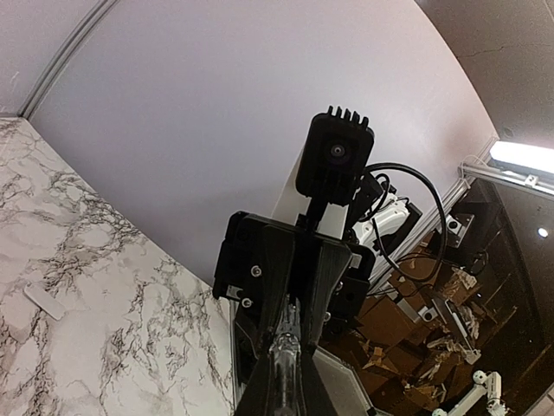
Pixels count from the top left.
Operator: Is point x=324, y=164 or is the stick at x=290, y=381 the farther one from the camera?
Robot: point x=324, y=164
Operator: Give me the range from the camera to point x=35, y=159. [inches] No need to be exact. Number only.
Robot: 17
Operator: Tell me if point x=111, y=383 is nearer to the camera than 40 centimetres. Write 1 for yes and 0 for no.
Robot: 1
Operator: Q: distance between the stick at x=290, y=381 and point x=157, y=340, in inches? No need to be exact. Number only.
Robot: 16
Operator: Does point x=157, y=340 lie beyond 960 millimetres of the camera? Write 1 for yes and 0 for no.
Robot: 0
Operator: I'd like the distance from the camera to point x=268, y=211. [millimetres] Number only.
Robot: 692
